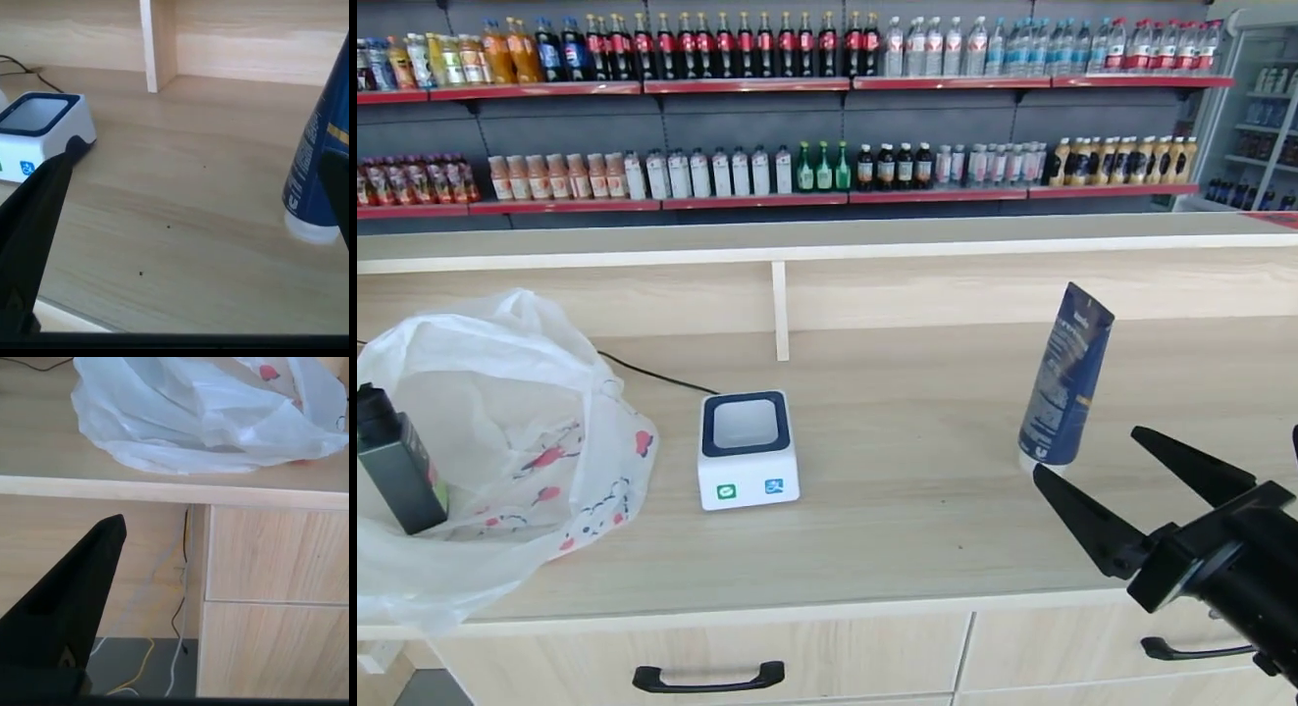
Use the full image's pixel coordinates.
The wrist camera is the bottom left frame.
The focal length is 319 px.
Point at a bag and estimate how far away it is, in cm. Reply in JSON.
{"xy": [199, 405], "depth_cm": 19.6}
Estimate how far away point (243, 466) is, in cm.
28.8
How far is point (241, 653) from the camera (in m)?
0.432
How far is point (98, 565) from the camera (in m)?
0.100
